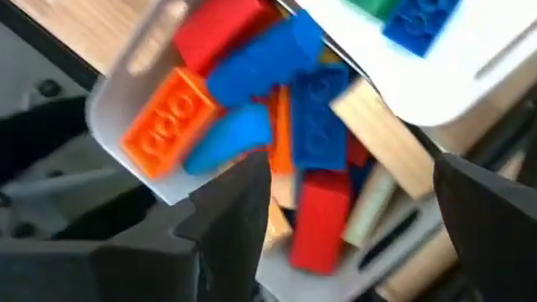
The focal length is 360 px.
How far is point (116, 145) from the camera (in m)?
0.23
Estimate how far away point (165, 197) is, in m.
0.22
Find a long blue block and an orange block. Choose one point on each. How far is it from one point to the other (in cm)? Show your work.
Long blue block: pixel (241, 132), depth ≈ 21.6 cm
Orange block: pixel (178, 114), depth ≈ 21.6 cm
Gap in the image plane ≈ 3.9 cm
Depth gap = 21.6 - 21.6 = 0.0 cm
Distance = √(gap in the image plane² + depth gap²) = √(3.9² + 0.0²) = 3.9 cm
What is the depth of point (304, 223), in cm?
24.3
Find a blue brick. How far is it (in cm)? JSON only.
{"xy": [426, 6], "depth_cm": 22.9}
